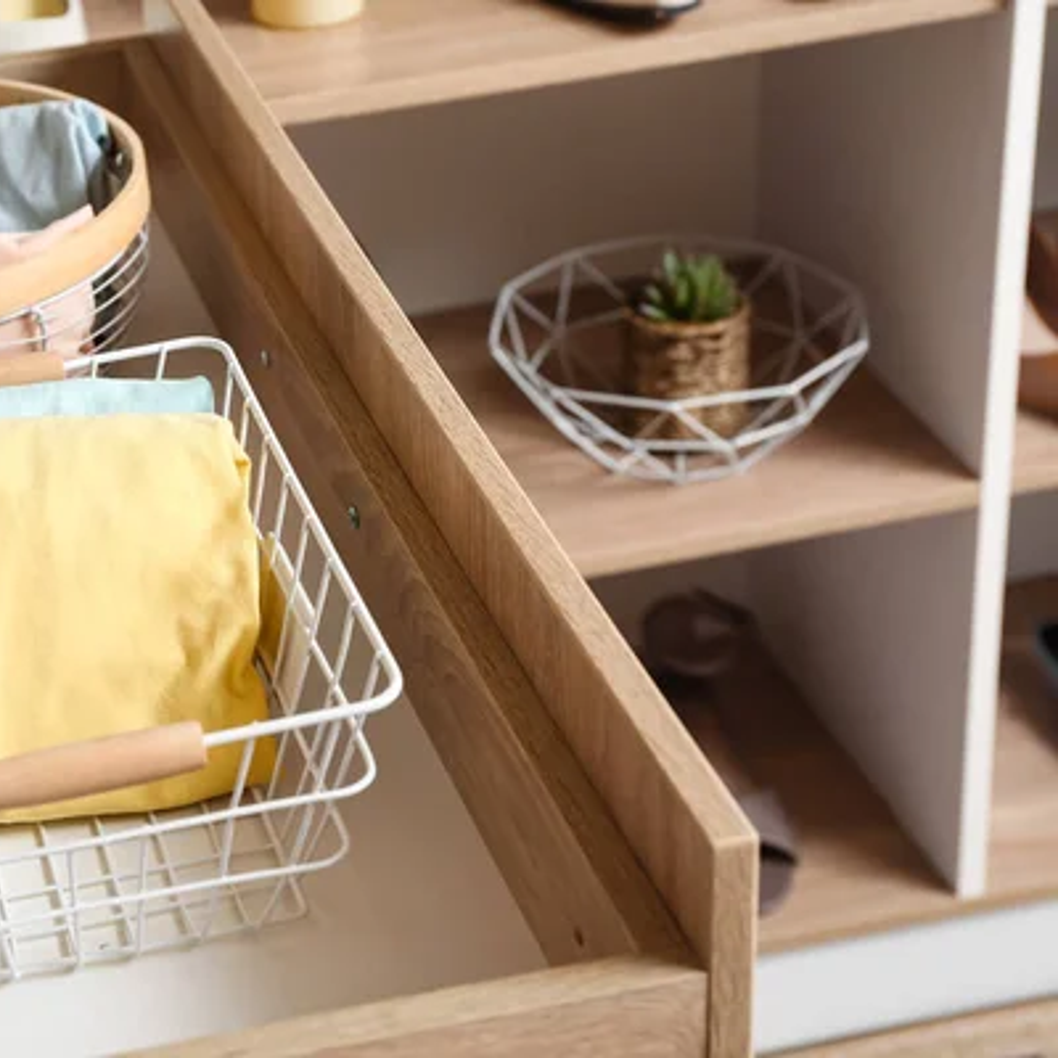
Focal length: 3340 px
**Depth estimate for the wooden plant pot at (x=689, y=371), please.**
It's 2.0 m away.

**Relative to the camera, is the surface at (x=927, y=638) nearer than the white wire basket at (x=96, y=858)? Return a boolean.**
false

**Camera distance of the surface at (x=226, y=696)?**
Maybe 1.4 m.

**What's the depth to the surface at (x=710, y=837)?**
Maybe 1.2 m.

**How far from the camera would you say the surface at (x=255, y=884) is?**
Roughly 1.4 m from the viewpoint.

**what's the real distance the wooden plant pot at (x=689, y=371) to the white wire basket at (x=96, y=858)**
0.8 m or so.

